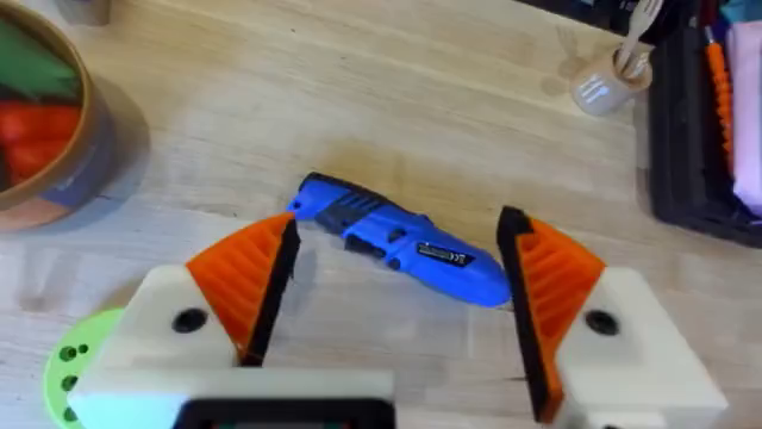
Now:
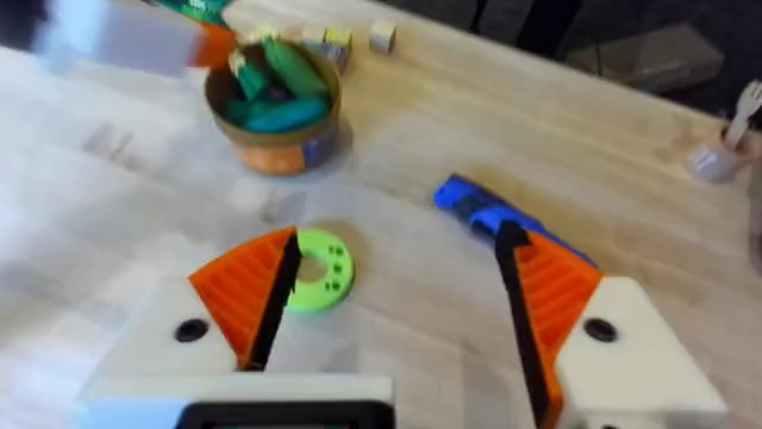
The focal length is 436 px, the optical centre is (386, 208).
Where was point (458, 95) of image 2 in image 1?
[297, 37]
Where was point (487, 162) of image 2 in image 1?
[351, 135]
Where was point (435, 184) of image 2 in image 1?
[285, 184]
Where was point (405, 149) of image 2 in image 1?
[232, 136]
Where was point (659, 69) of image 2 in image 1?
out of view
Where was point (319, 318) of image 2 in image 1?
out of view
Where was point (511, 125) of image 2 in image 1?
[374, 74]
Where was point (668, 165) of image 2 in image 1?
[557, 99]
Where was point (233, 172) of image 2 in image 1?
out of view
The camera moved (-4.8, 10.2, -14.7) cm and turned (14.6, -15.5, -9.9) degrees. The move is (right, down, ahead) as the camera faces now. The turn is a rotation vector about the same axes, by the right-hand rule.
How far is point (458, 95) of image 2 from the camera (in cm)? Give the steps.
In image 1: (297, 37)
Lens distortion: small
Without the rotation = (297, 37) rotated by (-14.6, 15.5, 9.9) degrees = (437, 155)
Shift in y = 155 - 95 = 60 px
Pixels from centre = 155 - 208 = -53 px
Depth = (focal length · move down - pixels from centre · move ahead) / shift = (436 · 10.2 - (-53) · (-14.7)) / 60 = (4447.2 - 779.1) / 60 = 3668.1 / 60 = 61.1 cm
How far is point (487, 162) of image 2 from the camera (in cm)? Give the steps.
In image 1: (351, 135)
Lens distortion: small
Without the rotation = (351, 135) rotated by (-14.6, 15.5, 9.9) degrees = (473, 252)
Shift in y = 252 - 162 = 90 px
Pixels from centre = 252 - 208 = 44 px
Depth = (focal length · move down - pixels from centre · move ahead) / shift = (436 · 10.2 - 44 · (-14.7)) / 90 = (4447.2 - (-646.8)) / 90 = 5094 / 90 = 56.6 cm
